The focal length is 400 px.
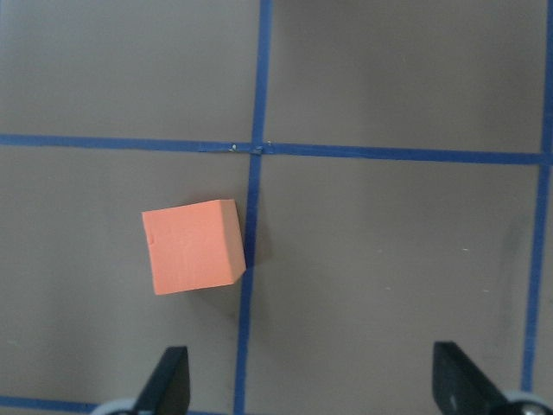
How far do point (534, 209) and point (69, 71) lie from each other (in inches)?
16.46

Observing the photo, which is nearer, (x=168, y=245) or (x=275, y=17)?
(x=168, y=245)

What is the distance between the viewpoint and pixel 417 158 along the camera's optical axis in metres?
0.339

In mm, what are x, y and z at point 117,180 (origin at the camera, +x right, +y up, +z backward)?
(-141, 25, -354)

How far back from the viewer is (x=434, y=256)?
1.114ft

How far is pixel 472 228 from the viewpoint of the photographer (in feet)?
1.107

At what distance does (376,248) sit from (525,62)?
0.652 ft

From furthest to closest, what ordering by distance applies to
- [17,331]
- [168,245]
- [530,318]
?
[17,331]
[530,318]
[168,245]

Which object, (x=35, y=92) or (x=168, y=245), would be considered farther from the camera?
(x=35, y=92)

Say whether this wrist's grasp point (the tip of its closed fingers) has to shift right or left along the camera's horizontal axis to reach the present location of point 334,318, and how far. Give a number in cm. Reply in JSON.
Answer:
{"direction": "right", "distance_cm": 3.7}

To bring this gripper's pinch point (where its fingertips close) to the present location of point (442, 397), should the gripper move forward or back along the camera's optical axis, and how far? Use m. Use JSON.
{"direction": "back", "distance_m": 0.023}

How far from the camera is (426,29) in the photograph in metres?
0.337

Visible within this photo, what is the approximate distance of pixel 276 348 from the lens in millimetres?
348

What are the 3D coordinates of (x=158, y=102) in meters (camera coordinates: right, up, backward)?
(-0.104, 0.093, -0.350)

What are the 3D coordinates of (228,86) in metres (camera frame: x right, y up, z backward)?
(-0.042, 0.106, -0.347)

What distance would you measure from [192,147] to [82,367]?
0.220 metres

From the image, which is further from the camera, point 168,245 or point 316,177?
point 316,177

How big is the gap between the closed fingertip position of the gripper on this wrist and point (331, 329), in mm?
193

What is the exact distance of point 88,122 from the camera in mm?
354

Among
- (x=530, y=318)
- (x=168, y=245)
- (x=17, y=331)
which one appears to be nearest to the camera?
(x=168, y=245)

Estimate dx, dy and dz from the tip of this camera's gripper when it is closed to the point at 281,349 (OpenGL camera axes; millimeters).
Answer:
(-9, -64, -187)

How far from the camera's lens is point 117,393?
357 millimetres

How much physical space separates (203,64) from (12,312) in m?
0.281

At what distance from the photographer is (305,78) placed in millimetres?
343

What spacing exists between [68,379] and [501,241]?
1.304ft

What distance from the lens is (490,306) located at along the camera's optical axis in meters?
0.338

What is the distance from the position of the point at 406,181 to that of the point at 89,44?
30.2 cm
